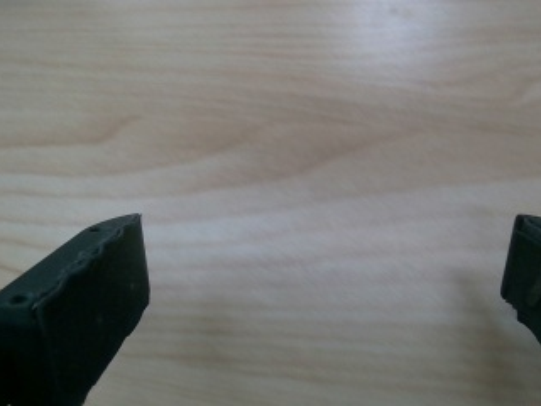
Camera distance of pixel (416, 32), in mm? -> The range from the camera to pixel (416, 32) is 149 mm.
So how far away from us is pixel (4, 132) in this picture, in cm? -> In camera coordinates, pixel (4, 132) has a depth of 15.8 cm.
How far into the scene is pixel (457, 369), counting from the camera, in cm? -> The camera sees pixel (457, 369) at a depth of 9.5 cm.
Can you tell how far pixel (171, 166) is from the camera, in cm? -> The depth of pixel (171, 166) is 13.8 cm.
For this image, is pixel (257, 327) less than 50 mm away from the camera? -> Nope.
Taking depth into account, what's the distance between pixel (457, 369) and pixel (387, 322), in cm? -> Pixel (457, 369) and pixel (387, 322) are 2.1 cm apart.
